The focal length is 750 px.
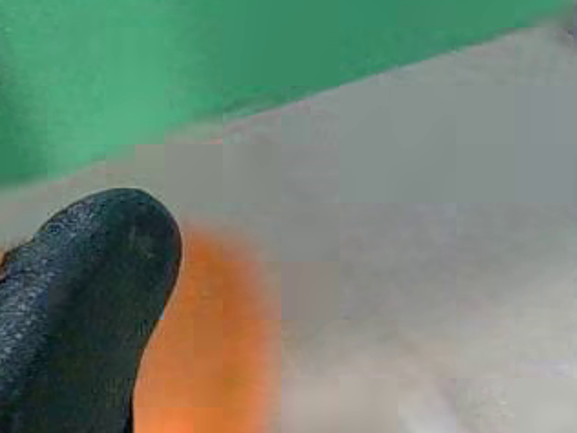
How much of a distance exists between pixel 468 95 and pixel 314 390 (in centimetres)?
26.4

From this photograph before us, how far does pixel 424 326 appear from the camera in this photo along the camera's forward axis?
12.54 inches

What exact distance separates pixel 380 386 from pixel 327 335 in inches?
1.54

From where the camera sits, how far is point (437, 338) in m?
0.310

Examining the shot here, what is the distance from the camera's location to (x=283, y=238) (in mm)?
395

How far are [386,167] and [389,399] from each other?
0.580ft

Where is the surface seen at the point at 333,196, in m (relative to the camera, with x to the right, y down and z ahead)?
(0.026, -0.011, 0.420)

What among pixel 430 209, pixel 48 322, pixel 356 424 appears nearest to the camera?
pixel 48 322

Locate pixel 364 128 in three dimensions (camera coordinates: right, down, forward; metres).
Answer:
(0.049, -0.056, 0.476)

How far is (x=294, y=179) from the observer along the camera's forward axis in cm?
44.1

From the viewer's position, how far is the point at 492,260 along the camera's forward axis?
1.137ft

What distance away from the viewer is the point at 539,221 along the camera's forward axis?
1.194ft

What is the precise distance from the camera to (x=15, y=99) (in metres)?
0.454

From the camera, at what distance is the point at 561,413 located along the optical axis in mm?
265

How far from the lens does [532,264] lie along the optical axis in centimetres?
33.8

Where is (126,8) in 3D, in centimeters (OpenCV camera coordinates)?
(-9.6, -12.5, 44.8)

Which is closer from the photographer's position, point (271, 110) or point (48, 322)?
point (48, 322)

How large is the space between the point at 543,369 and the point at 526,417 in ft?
0.081

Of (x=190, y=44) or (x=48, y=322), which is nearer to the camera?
(x=48, y=322)

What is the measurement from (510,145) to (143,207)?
367 millimetres

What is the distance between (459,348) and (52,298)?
25.1 centimetres

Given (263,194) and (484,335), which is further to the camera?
(263,194)

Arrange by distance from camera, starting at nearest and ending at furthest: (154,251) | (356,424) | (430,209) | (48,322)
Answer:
(48,322) → (154,251) → (356,424) → (430,209)
